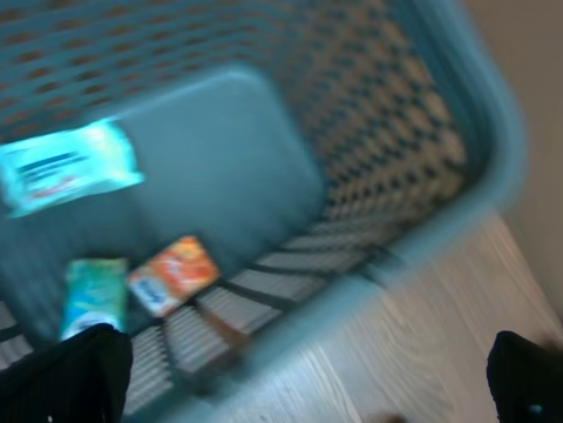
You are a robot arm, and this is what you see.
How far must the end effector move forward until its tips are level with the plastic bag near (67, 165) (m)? 0.287 m
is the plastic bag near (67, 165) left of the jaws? yes
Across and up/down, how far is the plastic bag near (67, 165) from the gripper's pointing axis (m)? left 0.236 m, down 0.051 m
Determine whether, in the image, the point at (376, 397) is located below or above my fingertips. below
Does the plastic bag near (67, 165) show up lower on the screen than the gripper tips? no
